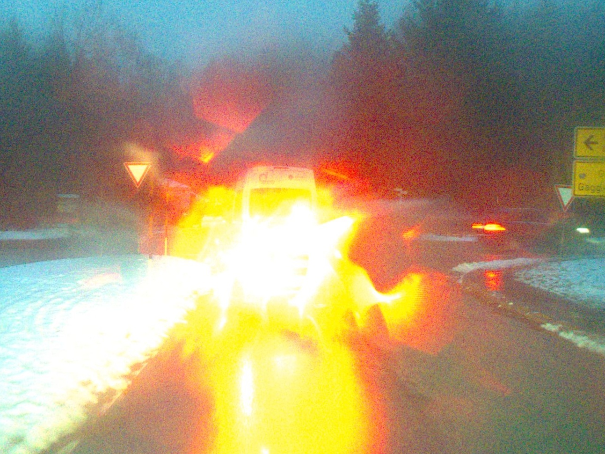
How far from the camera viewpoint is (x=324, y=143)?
61860 mm

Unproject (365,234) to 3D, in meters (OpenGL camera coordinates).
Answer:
(3.91, -0.46, -46.73)

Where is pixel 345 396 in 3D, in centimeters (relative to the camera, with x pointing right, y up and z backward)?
(38, -143, -673)

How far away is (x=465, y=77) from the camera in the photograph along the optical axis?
190 ft

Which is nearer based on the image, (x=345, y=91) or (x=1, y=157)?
(x=1, y=157)

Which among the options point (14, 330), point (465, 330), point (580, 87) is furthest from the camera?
point (580, 87)

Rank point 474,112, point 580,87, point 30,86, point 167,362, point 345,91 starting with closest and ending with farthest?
point 167,362 < point 580,87 < point 30,86 < point 474,112 < point 345,91

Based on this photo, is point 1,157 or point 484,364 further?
point 1,157

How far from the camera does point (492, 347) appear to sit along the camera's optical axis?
925 cm

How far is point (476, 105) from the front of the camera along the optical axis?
186 ft

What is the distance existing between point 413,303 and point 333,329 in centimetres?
371

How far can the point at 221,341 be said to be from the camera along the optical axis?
943 centimetres

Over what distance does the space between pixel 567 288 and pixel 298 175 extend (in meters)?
7.02

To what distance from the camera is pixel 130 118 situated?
23015mm

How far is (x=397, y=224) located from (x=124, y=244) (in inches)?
1042

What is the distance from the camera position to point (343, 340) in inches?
376

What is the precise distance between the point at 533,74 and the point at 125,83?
500 inches

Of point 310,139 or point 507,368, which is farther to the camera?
point 310,139

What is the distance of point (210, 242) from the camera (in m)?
11.0

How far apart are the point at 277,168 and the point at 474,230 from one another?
14550mm

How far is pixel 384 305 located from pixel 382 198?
47685 mm

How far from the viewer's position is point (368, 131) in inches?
2285

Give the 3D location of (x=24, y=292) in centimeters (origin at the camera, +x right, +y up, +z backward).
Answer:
(-457, -103, -1241)
